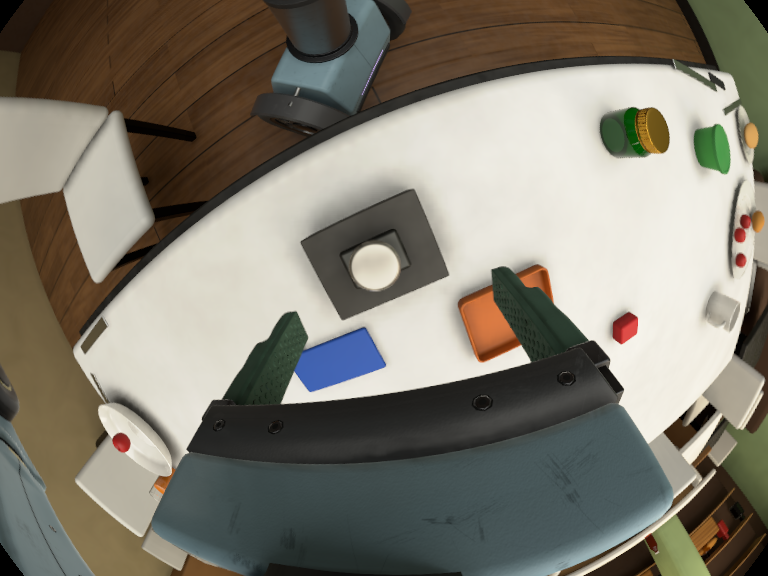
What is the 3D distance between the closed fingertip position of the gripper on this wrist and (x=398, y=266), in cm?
10.3

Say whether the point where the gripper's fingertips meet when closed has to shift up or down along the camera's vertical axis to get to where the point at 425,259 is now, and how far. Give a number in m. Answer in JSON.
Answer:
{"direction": "up", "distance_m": 0.040}

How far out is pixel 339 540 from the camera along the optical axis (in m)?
0.032

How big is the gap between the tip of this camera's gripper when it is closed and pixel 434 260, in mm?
147

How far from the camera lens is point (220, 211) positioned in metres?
0.311

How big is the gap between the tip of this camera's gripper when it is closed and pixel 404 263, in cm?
13.0

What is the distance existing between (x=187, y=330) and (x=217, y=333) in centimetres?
6.3

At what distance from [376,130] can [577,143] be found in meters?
0.273

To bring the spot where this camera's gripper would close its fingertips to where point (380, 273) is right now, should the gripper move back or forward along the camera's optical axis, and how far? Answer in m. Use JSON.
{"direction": "forward", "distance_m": 0.101}

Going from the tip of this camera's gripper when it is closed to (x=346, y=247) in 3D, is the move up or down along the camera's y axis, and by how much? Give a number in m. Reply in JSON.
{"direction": "up", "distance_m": 0.051}

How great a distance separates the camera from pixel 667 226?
1.019 ft

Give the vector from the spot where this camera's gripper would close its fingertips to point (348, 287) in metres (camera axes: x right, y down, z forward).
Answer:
(-0.044, -0.010, 0.143)

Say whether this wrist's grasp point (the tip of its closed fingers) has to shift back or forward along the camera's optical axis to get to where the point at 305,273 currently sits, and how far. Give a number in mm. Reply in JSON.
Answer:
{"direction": "forward", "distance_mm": 186}

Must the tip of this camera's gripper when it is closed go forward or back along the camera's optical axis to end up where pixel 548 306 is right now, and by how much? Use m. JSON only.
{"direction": "back", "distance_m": 0.055}

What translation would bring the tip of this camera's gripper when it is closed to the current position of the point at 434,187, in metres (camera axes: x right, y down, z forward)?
(0.053, -0.127, 0.153)

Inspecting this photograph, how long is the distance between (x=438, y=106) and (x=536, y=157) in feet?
0.456

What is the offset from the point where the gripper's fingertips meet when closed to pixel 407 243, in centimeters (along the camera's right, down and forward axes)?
(1.8, -5.5, 12.8)

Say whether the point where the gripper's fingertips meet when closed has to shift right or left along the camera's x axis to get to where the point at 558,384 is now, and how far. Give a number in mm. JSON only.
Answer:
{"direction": "right", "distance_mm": 33}

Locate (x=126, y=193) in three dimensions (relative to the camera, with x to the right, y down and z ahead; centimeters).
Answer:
(-72.5, -26.6, 51.0)

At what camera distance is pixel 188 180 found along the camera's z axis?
37.90 inches
